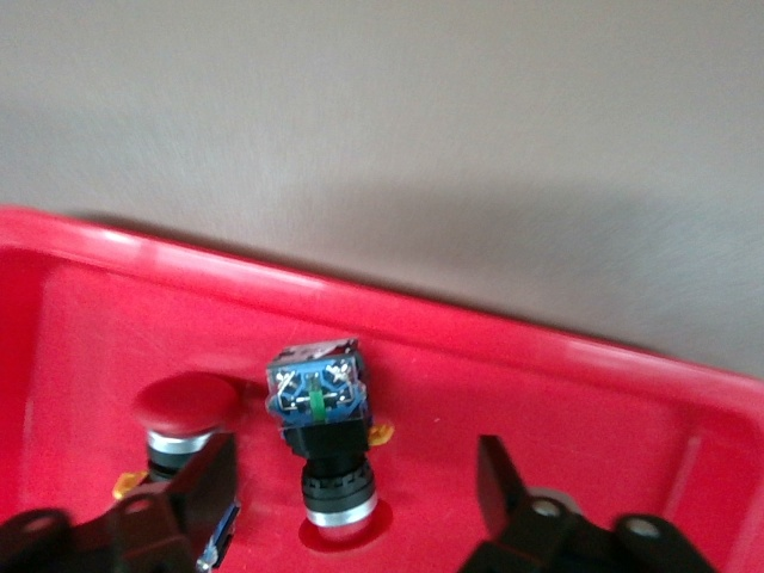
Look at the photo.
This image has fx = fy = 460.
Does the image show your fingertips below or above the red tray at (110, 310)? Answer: In the image, the fingertips are below the red tray at (110, 310).
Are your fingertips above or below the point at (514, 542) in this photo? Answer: The fingertips appear above the point at (514, 542) in the photo.
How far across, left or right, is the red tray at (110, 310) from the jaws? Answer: It's 10.4 cm to the left.
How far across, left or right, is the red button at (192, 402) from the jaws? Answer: It's 6.3 cm to the left.
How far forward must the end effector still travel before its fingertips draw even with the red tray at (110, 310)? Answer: Still 3.0 cm.
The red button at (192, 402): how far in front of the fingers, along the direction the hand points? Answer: Looks like 1.2 cm.
